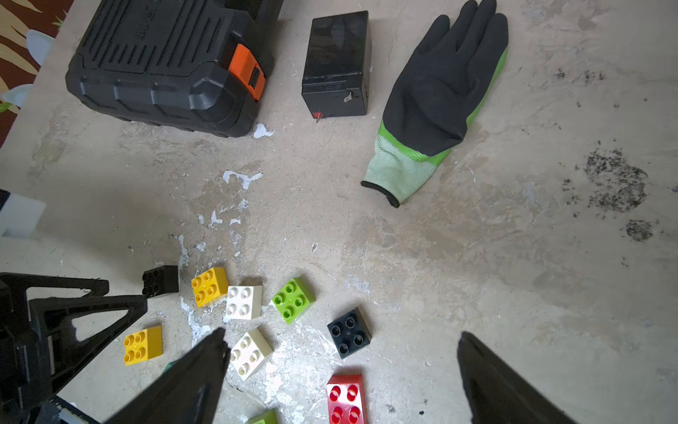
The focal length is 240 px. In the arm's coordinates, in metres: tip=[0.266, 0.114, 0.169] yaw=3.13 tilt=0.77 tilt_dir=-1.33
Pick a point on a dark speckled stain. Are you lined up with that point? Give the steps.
Dark speckled stain: at (616, 183)
Where the gripper would land if it went straight down: (374, 308)
Error right in the picture ≈ 0.228 m
Error up in the picture ≈ 0.110 m
Picture right, in the arm's axes = (cos(yaw), sin(yaw)) = (cos(3.13), sin(3.13)) = (-1.000, 0.012)
Picture up, in the arm's axes = (-sin(yaw), cos(yaw)) = (-0.012, -1.000)
Move = error right × picture right + error up × picture up = 0.228 × (-1.000, 0.012) + 0.110 × (-0.012, -1.000) = (-0.229, -0.107) m
Goal = tip + move = (0.266, 0.114) + (-0.229, -0.107) = (0.037, 0.007) m
Length of the move = √((-0.229)² + (-0.107)²) = 0.253 m
Lined up (within 0.02 m)? 0.253 ≥ 0.02, so no
